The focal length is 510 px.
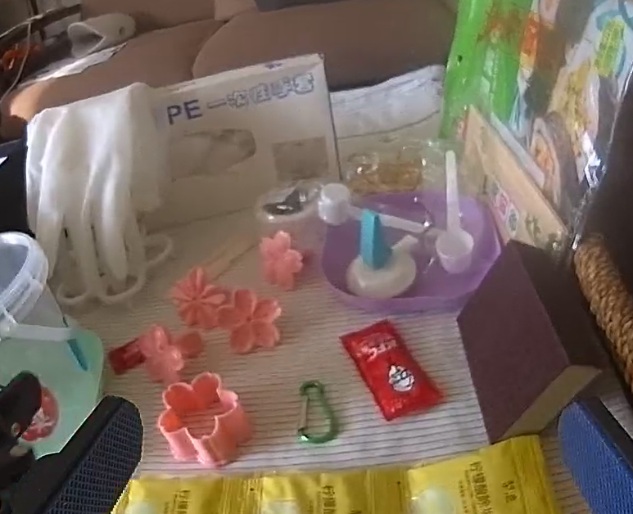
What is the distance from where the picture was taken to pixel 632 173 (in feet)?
0.89

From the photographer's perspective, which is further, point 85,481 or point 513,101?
point 513,101

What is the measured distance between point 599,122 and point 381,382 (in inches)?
7.59

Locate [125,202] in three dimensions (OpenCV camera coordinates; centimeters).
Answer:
(-14.9, -4.2, 37.2)

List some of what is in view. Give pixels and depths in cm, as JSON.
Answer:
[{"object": "green carabiner", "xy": [318, 414], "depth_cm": 28.7}, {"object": "pink cutter", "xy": [204, 420], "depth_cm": 27.5}, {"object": "white carton", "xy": [248, 123], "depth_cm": 44.2}, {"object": "red sachet", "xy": [389, 370], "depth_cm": 29.8}, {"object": "brown sponge block", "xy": [526, 344], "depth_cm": 23.5}, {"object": "purple tray", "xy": [412, 255], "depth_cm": 36.5}]

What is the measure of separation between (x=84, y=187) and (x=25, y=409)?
22.9 centimetres

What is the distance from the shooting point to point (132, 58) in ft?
3.89

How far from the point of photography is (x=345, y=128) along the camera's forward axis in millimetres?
589

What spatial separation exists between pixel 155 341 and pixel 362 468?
15.5cm

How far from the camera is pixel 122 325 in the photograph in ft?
1.23

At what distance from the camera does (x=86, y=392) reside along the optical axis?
288 mm

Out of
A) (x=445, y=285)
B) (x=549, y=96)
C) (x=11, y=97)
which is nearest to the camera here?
(x=549, y=96)

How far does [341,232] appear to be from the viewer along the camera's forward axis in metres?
0.39

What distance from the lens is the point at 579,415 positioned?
99 mm

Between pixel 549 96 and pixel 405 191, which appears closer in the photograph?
pixel 549 96

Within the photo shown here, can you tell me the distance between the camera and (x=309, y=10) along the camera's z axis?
1.23m

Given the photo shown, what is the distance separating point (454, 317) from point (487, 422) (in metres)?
0.09

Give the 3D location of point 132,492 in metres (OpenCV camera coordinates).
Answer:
(-0.105, 0.132, 0.249)
